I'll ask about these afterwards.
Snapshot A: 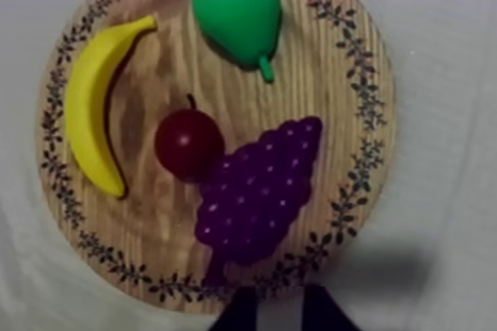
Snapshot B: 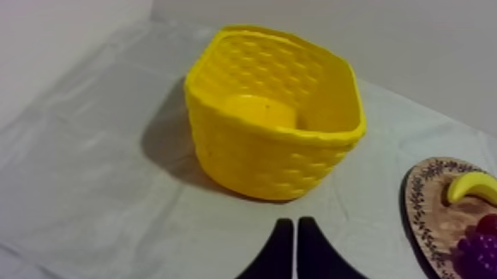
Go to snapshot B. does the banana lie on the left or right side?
right

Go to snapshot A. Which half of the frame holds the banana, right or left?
left

